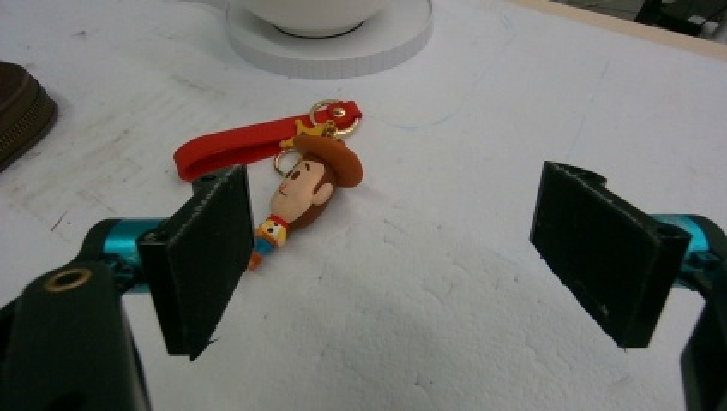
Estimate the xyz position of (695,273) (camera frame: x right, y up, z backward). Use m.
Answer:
(0.066, -0.013, -0.073)

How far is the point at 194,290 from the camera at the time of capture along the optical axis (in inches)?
3.03

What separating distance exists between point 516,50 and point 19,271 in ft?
1.088

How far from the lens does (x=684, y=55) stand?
0.277 meters

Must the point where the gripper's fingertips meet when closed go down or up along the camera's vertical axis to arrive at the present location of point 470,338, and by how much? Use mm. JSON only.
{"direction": "down", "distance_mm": 47}

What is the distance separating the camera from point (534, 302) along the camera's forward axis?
158mm

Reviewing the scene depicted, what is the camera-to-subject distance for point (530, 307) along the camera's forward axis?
15.6 centimetres

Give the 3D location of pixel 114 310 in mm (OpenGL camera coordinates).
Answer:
(-38, -16, -57)

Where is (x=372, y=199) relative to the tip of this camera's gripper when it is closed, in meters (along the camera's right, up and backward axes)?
(-0.004, 0.009, -0.080)

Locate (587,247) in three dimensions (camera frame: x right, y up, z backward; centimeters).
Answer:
(5.3, -1.0, -8.8)

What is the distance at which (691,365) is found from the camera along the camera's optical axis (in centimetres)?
6.2

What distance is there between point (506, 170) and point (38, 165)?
26.2 centimetres

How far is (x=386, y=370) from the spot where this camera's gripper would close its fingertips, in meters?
0.063

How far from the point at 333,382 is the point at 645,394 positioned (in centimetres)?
11.4

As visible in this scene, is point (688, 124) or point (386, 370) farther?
point (688, 124)

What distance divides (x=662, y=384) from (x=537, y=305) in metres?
0.049

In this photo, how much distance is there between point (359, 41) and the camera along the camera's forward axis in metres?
0.265

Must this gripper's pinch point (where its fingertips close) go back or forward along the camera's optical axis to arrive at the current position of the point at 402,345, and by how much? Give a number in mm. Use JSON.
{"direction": "forward", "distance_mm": 35}

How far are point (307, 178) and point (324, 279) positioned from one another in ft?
0.149

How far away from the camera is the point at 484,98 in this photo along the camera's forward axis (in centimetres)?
24.5

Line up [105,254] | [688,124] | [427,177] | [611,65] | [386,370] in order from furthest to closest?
[611,65], [688,124], [427,177], [386,370], [105,254]

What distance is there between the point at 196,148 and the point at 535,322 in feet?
0.592

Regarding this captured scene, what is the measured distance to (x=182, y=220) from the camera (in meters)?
0.078

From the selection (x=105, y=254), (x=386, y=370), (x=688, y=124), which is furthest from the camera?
(x=688, y=124)

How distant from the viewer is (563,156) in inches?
8.35

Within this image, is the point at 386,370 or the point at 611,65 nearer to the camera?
the point at 386,370

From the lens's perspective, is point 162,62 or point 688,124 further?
point 162,62
